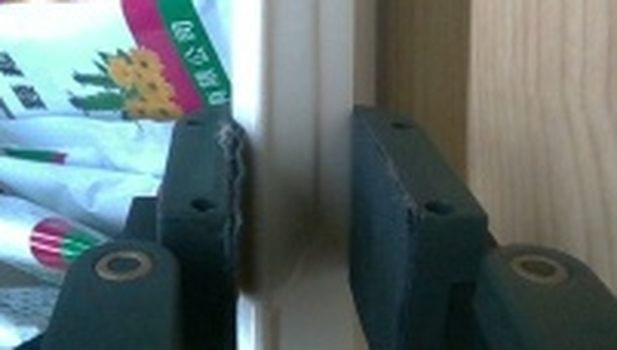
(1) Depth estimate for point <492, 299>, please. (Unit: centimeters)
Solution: Somewhere near 7.0 cm.
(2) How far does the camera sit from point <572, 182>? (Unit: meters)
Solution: The camera is 0.123 m from point <572, 182>.
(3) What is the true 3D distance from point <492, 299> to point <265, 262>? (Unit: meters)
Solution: I get 0.029 m.
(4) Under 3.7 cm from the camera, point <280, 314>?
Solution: no
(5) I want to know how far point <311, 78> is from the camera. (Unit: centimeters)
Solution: Point <311, 78> sits about 8.8 cm away.
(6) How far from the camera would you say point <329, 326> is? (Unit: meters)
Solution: I'd estimate 0.093 m.
